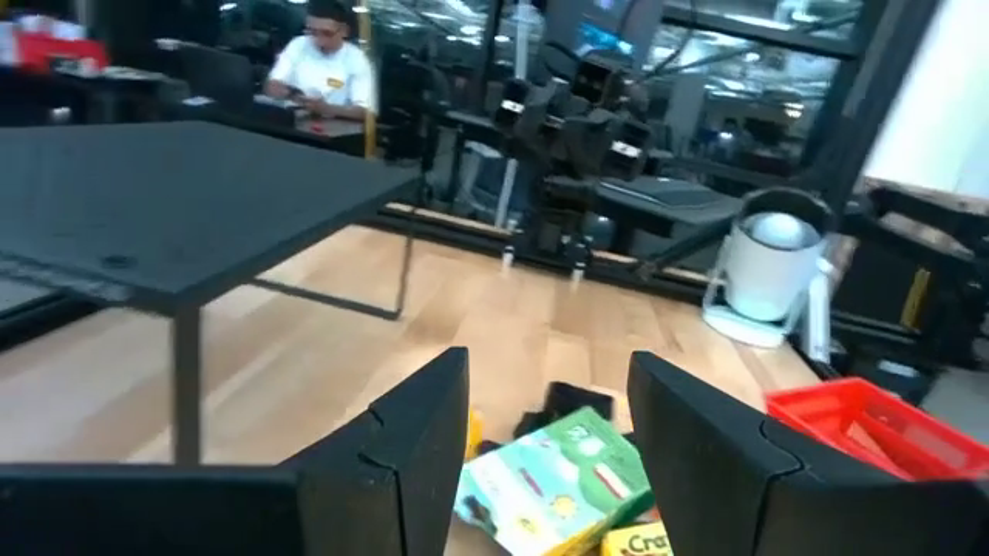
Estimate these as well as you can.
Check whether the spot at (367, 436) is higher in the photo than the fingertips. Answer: No.
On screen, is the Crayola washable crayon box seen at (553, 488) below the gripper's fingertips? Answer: Yes.
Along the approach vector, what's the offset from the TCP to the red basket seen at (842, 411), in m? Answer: 0.26 m.
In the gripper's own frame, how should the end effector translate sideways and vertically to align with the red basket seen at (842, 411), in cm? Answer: 28 cm to the right / 19 cm down.
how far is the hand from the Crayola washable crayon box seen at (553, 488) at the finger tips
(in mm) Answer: 194 mm.
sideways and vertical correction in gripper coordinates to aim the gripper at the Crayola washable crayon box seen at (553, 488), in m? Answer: 0.02 m to the right / 0.15 m down.
